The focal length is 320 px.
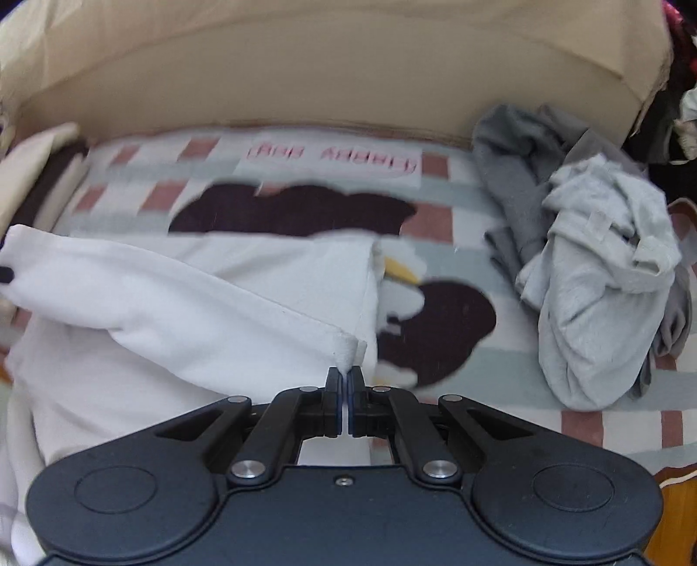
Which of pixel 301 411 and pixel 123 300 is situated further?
pixel 123 300

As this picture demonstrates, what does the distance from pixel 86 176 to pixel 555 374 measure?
848mm

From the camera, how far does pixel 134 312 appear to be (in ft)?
0.607

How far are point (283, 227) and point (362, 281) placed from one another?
0.440ft

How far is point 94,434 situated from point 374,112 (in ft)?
1.989

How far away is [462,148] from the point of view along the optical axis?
0.497 metres

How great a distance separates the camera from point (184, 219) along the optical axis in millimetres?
392

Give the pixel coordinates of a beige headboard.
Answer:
(331, 65)

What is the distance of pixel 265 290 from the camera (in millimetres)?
284

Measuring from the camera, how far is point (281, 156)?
1.498 ft

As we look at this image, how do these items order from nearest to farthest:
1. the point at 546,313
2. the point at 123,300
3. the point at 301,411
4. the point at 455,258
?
the point at 301,411, the point at 123,300, the point at 546,313, the point at 455,258

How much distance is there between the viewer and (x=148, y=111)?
47.6 cm

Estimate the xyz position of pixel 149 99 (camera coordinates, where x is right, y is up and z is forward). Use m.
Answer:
(-0.376, 0.380, 0.455)

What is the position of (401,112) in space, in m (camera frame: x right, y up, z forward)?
(0.098, 0.308, 0.473)

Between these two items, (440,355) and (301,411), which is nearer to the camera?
(301,411)

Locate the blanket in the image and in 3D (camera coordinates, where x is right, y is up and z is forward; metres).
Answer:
[436, 205], at (0.128, 0.123, 0.413)

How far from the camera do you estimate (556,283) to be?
24.7cm

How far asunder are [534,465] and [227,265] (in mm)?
294

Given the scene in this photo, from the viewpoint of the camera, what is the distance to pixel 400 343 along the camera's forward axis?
312mm
